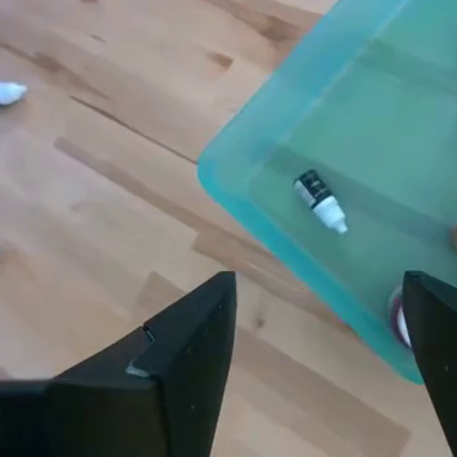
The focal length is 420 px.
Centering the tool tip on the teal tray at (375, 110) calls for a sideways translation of 5.2 centimeters to the right.
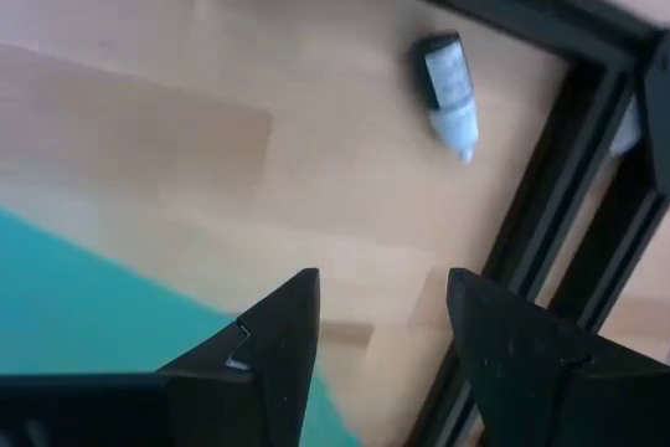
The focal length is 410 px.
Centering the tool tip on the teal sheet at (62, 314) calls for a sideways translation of 12.3 centimeters to the left.
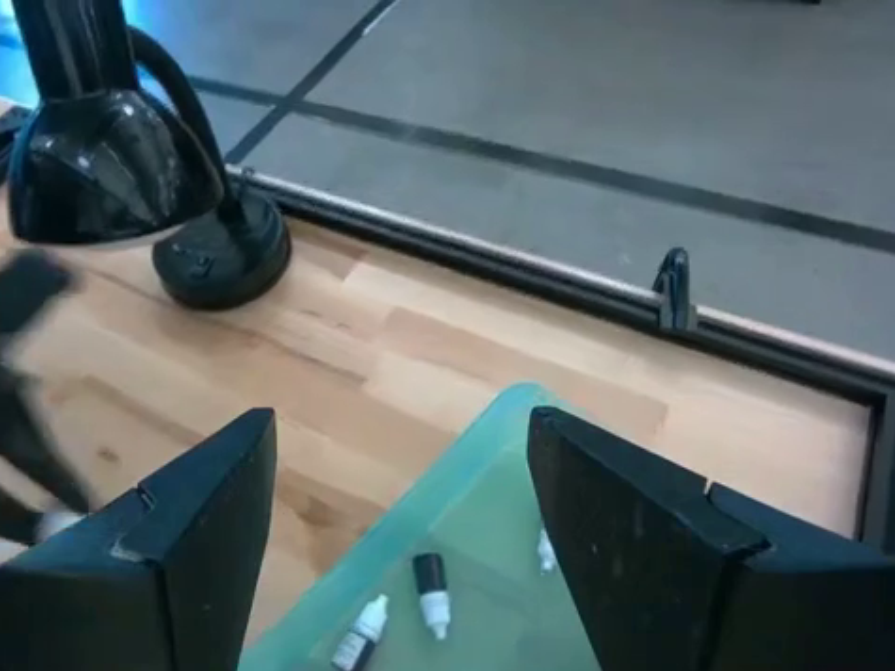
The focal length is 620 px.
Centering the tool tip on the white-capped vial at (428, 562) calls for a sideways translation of 3.5 centimeters to the right.
